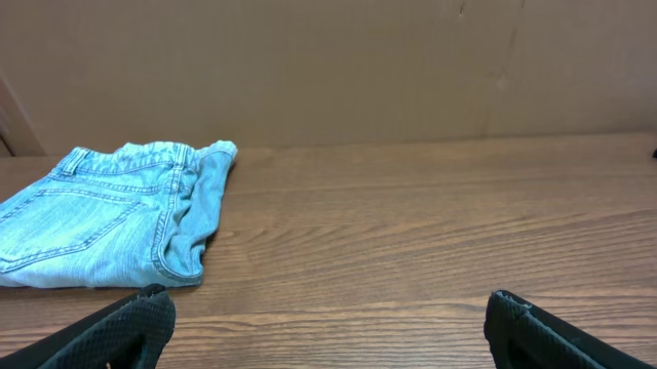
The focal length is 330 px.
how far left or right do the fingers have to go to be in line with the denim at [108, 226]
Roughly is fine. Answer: Looks like 23 cm to the left.
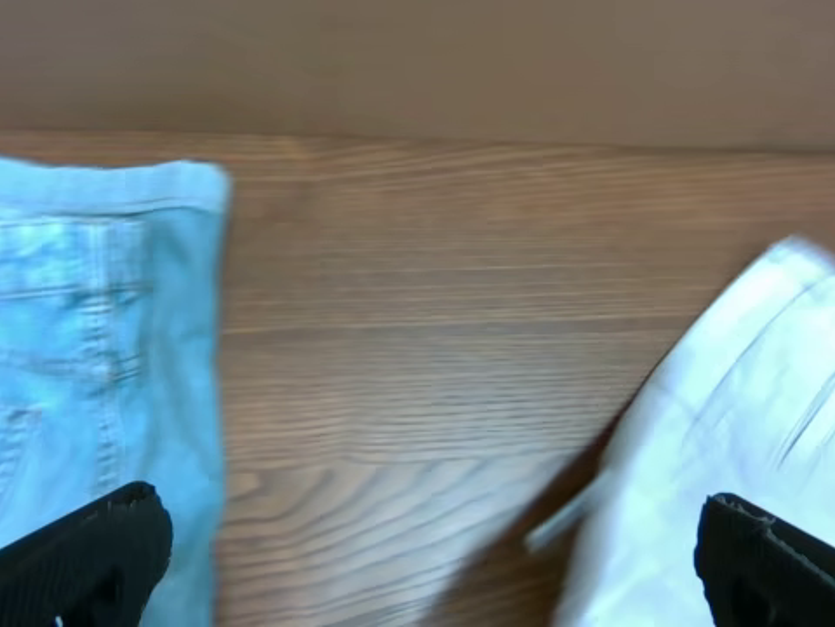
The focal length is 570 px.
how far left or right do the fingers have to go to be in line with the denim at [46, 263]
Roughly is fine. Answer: Looks like 20 cm to the left.
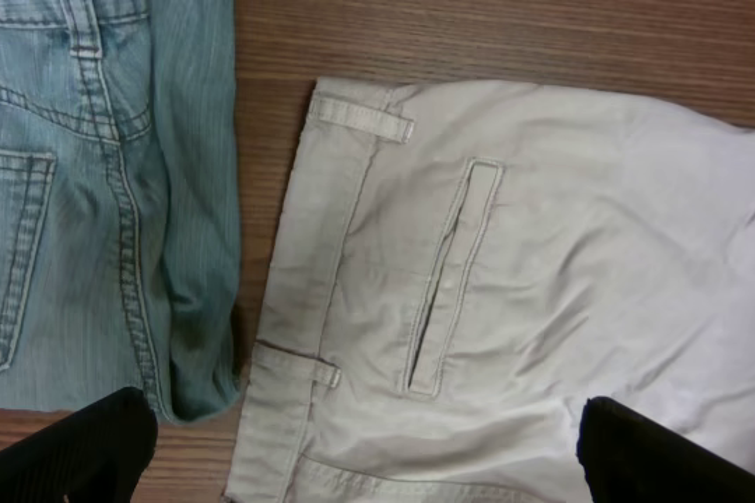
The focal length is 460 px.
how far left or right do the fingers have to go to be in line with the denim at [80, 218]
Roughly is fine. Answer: Looks like 14 cm to the left.
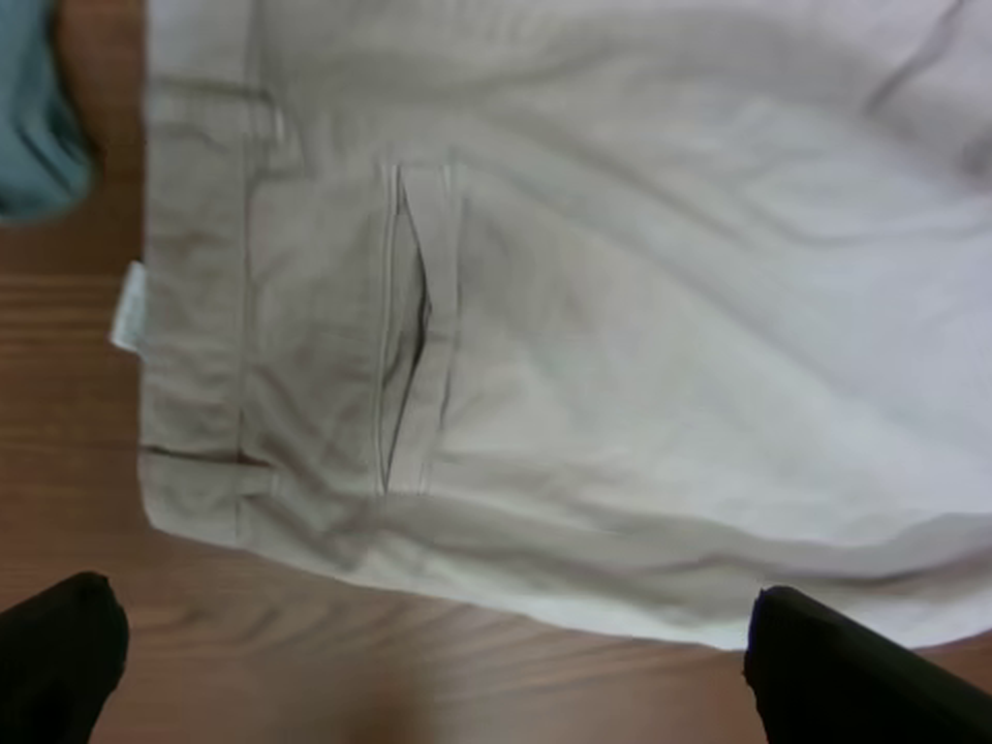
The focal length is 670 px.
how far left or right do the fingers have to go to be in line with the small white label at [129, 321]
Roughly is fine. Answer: Looks like 12 cm to the left.
